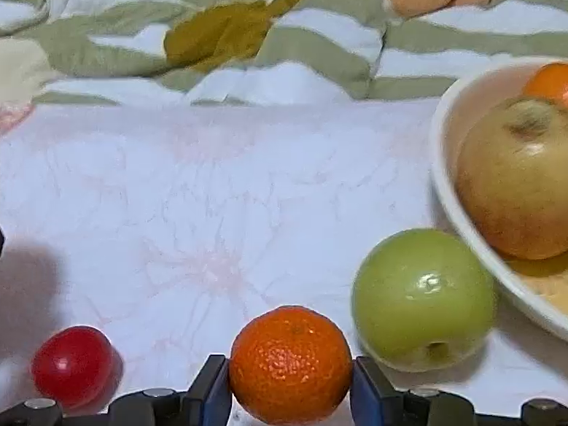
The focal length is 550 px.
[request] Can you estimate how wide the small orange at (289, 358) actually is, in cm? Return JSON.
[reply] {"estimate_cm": 3}
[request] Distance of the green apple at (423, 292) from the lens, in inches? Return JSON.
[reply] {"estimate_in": 7}
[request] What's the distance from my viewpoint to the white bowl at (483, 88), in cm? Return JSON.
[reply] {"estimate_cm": 28}
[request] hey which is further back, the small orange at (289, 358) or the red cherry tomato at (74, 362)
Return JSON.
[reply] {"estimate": "red cherry tomato"}
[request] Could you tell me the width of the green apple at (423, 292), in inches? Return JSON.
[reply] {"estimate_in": 2}
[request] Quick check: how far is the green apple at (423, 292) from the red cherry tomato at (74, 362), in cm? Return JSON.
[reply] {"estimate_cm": 13}
